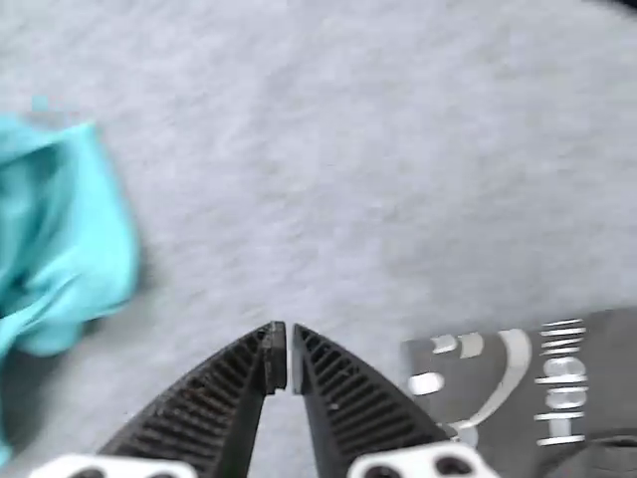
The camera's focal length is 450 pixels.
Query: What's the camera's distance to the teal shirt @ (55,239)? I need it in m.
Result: ~0.222 m
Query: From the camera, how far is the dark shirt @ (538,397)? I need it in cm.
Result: ~25.5 cm
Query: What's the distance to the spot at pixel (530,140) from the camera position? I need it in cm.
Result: ~25.1 cm
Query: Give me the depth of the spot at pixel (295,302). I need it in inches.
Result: ~9.6 in
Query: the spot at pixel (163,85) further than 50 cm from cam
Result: no
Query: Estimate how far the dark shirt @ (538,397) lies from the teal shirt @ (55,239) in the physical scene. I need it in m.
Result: ~0.269 m
